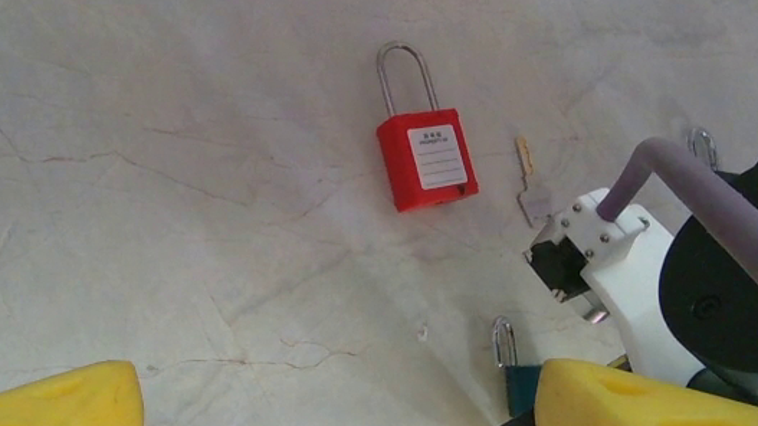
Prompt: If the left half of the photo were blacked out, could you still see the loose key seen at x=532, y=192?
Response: yes

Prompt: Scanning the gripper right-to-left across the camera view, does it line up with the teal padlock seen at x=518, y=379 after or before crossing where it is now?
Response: before

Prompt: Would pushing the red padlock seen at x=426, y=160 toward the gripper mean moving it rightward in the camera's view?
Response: no

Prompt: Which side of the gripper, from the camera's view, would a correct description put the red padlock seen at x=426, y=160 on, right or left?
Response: right

